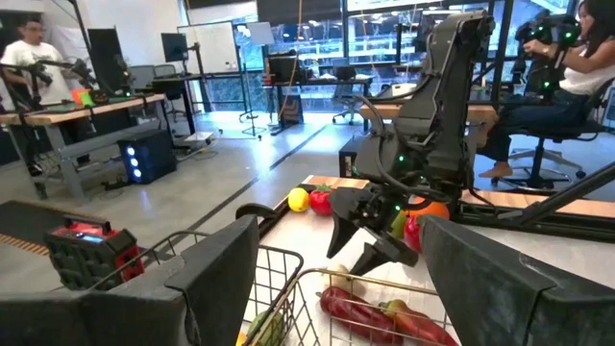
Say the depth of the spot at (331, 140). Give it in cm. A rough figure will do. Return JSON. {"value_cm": 432}
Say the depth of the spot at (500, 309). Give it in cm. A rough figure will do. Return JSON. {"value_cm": 7}
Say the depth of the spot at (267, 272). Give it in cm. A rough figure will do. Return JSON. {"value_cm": 58}
